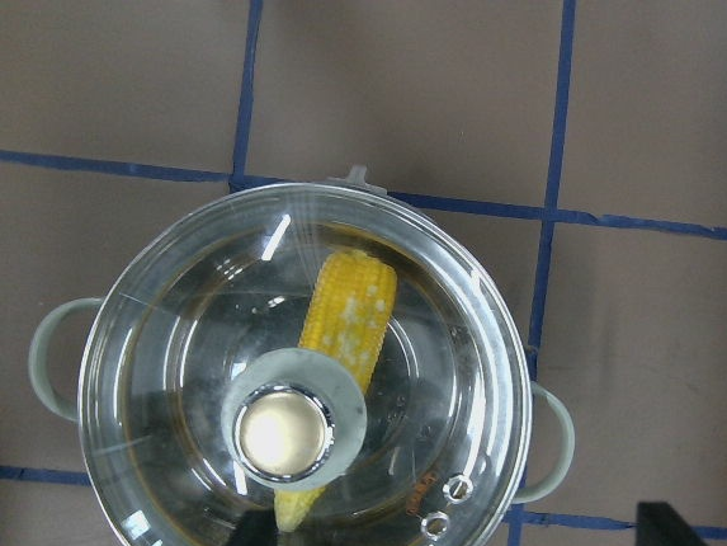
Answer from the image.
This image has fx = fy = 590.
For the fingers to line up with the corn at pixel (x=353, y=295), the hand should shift 46 mm left.
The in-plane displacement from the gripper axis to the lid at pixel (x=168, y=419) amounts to 162 mm left and 36 mm down.
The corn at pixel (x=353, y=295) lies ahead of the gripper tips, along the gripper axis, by 204 mm.
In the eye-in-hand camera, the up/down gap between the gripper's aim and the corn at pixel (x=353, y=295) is 41 mm up.
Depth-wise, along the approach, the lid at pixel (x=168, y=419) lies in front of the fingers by 203 mm.
